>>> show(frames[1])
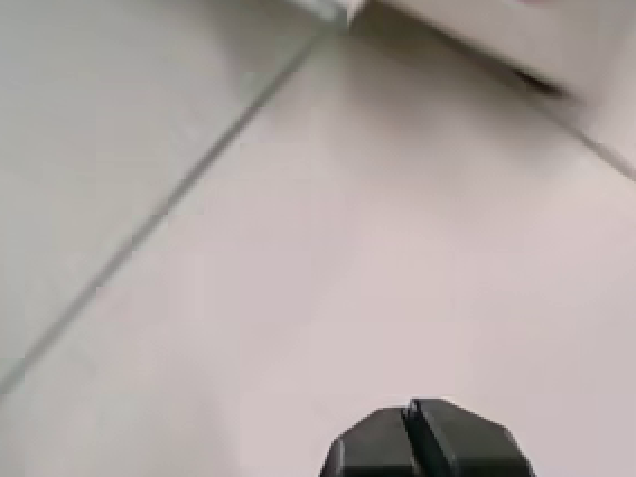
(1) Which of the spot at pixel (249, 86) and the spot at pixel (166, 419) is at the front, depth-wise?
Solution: the spot at pixel (166, 419)
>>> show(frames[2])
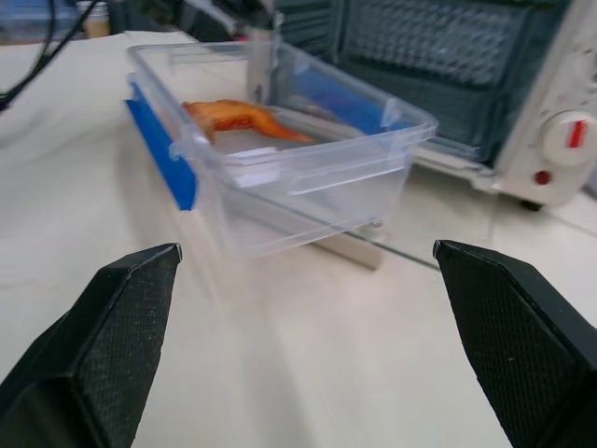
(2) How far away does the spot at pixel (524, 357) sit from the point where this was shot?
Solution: approx. 65 mm
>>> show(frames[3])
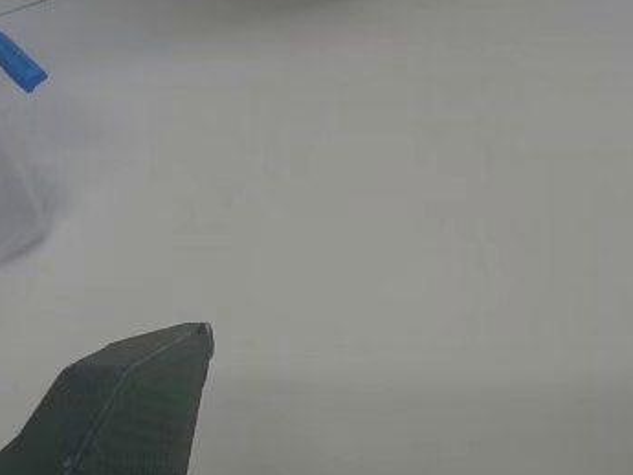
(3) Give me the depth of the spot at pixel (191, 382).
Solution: approx. 95 mm
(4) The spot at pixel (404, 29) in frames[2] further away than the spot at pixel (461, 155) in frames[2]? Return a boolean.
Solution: true
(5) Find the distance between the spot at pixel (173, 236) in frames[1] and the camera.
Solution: approx. 183 mm
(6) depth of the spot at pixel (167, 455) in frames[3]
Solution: approx. 84 mm
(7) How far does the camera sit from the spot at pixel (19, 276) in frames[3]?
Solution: approx. 197 mm
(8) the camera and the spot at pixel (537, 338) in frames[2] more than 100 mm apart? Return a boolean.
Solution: false
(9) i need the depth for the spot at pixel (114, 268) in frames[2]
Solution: approx. 75 mm
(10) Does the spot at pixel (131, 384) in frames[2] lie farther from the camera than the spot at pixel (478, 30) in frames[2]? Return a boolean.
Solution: false
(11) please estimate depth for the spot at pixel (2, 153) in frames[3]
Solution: approx. 190 mm
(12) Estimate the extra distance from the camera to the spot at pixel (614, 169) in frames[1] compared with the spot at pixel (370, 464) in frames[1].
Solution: approx. 148 mm
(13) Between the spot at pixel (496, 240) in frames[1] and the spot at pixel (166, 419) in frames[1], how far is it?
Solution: approx. 84 mm
